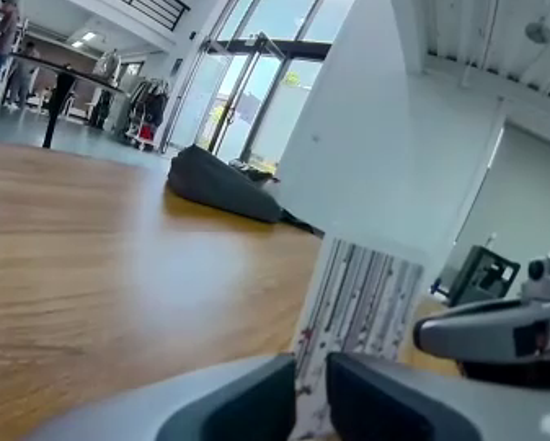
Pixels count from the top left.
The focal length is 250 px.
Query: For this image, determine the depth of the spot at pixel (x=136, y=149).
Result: Approx. 425 cm
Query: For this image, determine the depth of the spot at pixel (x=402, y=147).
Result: Approx. 244 cm
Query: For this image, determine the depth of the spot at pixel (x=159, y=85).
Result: Approx. 463 cm
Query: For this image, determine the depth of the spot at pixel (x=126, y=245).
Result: Approx. 28 cm
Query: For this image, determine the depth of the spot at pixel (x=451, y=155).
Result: Approx. 217 cm
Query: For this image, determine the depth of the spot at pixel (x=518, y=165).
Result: Approx. 187 cm
